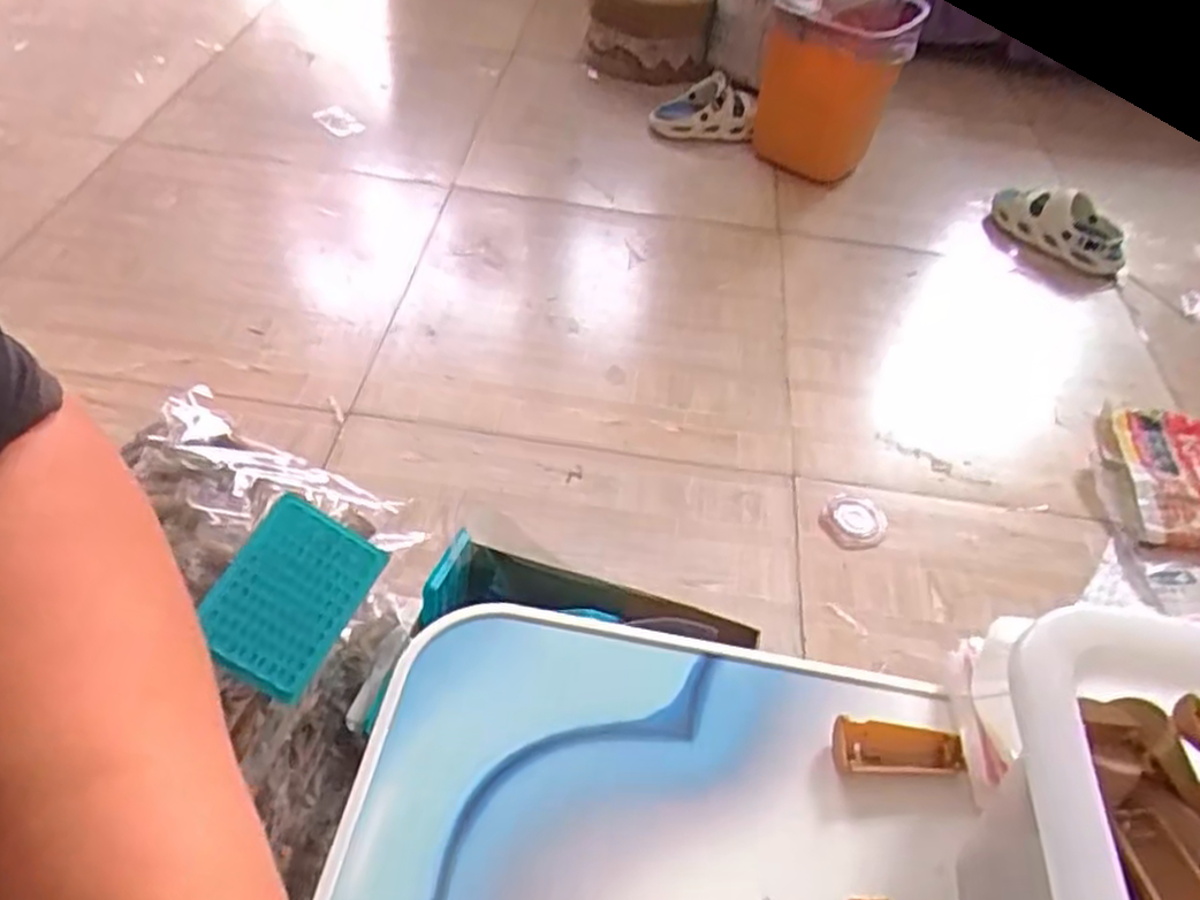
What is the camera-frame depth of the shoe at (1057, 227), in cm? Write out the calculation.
Opposite edges: (993, 197), (1125, 260)
Physical size across the view ≈ 28.1 cm
Size in the image = √((1125 - 993)² + (260 - 197)²) = 146 px
Focal length ≈ 860 px
Distance from the camera = focal length · physical size / size in the image = 860 · 28.1 / 146 = 165.5 cm
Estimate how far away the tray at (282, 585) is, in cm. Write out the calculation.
Opposite edges: (334, 520), (234, 677)
Physical size across the view ≈ 14.0 cm
Size in the image = √((334 - 234)² + (677 - 520)²) = 186 px
Distance from the camera = focal length · physical size / size in the image = 860 · 14.0 / 186 = 64.7 cm
